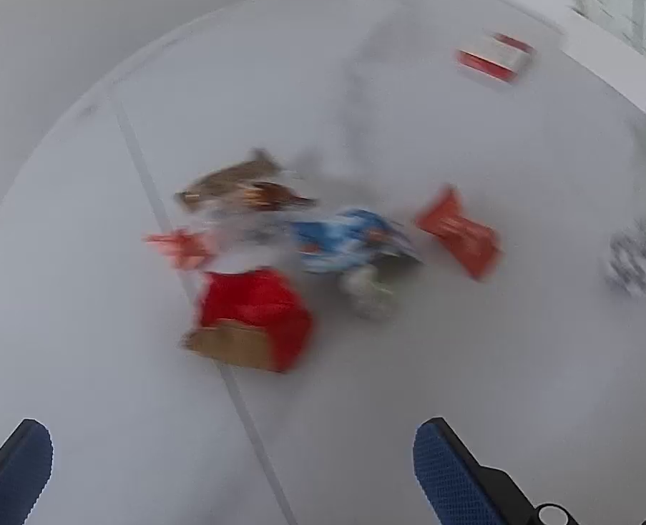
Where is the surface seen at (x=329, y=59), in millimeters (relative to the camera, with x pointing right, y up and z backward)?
(20, 289, -585)

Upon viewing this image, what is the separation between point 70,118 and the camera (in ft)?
1.815

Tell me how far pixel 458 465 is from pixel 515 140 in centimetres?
46.6

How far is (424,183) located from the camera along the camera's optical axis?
424 mm

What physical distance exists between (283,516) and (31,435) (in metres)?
0.214

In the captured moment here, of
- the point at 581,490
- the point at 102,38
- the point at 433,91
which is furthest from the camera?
the point at 102,38

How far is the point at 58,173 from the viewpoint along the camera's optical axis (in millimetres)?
474

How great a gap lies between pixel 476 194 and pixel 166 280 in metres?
0.304

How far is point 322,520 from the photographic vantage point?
24.8 centimetres

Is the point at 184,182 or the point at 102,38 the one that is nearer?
the point at 184,182

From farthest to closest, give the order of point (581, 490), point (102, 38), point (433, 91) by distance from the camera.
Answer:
point (102, 38), point (433, 91), point (581, 490)

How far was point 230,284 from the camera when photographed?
329 mm

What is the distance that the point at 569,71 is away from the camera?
1.910 feet

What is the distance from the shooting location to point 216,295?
1.078 feet

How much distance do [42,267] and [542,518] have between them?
456 millimetres

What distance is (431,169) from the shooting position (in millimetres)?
436

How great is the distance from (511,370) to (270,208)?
22.9cm

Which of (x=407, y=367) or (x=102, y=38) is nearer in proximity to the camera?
(x=407, y=367)

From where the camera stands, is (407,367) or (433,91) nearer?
(407,367)

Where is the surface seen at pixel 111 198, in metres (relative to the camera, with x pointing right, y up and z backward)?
(-0.226, 0.074, -0.436)

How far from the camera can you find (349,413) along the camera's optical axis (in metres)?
0.293

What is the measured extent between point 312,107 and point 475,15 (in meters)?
0.457

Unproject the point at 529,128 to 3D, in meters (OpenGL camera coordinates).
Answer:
(0.259, 0.165, -0.483)
